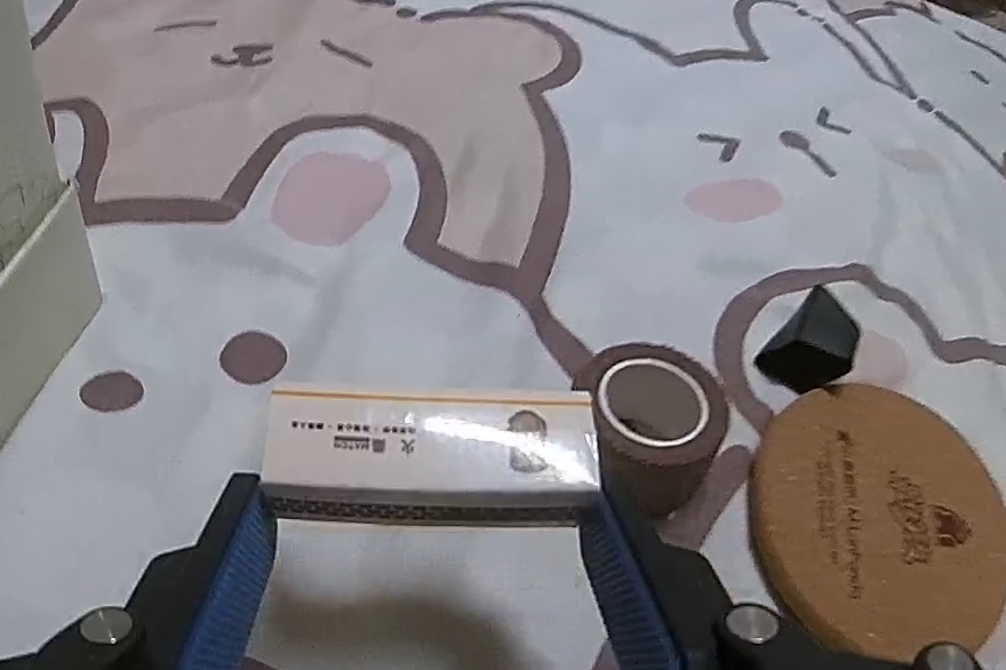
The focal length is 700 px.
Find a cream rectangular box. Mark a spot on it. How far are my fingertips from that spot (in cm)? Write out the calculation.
Where the fingertips would meet: pixel (421, 494), depth ≈ 13.1 cm
Cream rectangular box: pixel (343, 453), depth ≈ 11.2 cm
Forward = object depth - fingertip depth = 11.2 - 13.1 = -1.9 cm
Right of the fingertips ≈ -1.3 cm
Down from the fingertips ≈ -1.2 cm
Total distance = √(forward² + right² + down²) = √((-1.9)² + (-1.3)² + (-1.2)²) = 2.6 cm
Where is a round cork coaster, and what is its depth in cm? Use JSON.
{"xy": [883, 529], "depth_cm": 15.8}
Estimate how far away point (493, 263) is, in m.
0.24
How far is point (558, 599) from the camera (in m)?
0.16
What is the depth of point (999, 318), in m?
0.23
